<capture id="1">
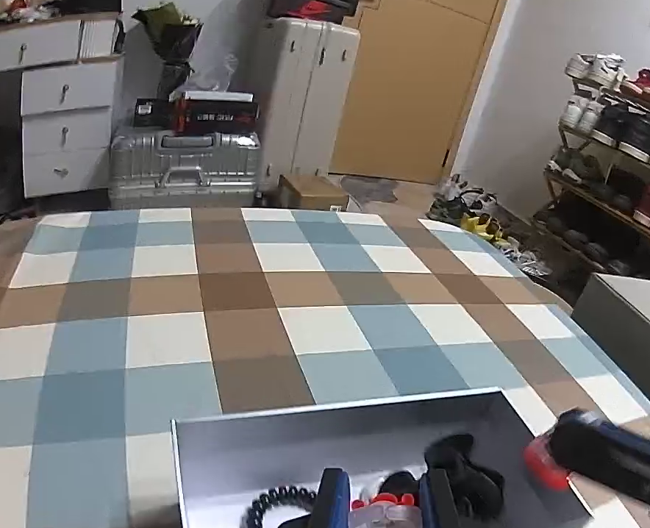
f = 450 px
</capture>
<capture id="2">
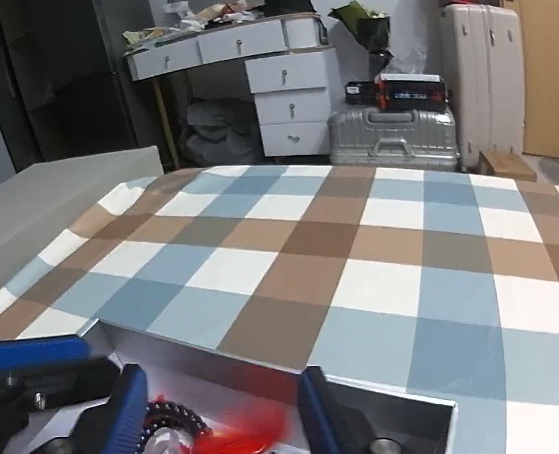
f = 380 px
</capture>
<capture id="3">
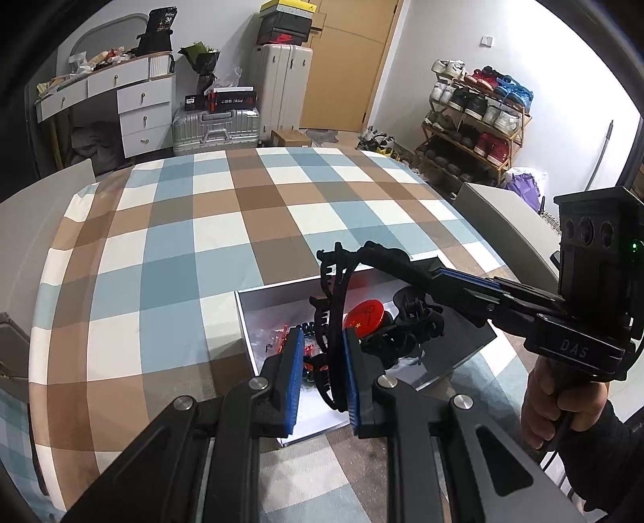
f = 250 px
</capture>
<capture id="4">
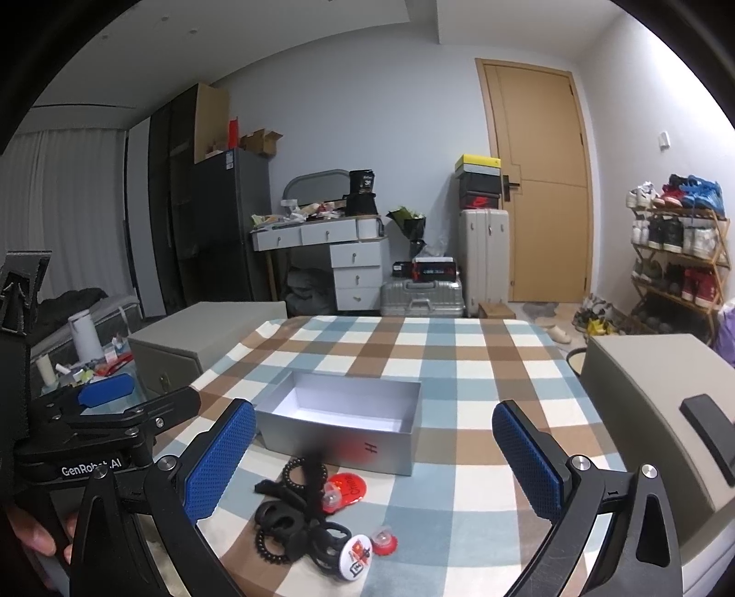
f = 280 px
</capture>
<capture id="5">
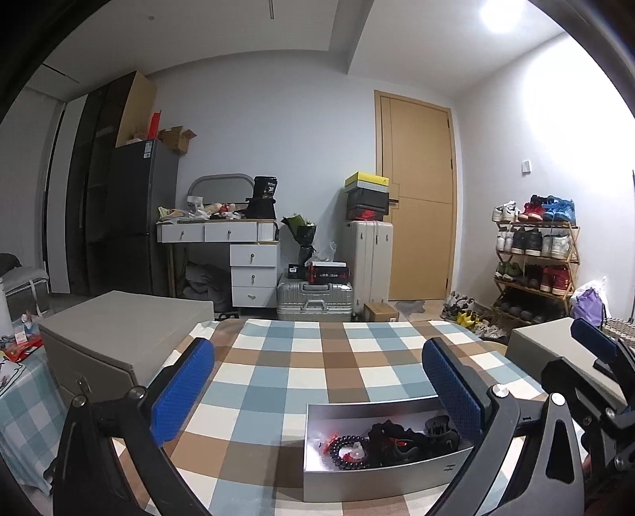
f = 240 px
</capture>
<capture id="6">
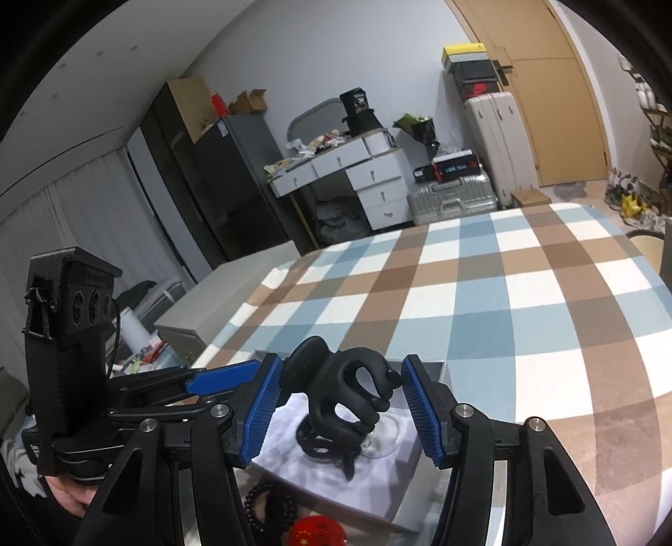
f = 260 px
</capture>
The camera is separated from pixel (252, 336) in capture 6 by 0.41 m.
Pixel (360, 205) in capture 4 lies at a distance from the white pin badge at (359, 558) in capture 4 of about 1.86 m.
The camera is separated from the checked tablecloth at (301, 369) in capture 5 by 0.42 m.
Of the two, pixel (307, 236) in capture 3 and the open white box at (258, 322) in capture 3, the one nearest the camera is the open white box at (258, 322) in capture 3.
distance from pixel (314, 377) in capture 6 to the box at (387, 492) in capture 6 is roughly 0.11 m
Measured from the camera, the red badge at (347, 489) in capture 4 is 0.25 m away.
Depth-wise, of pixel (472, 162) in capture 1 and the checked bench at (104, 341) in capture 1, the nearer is the checked bench at (104, 341) in capture 1.
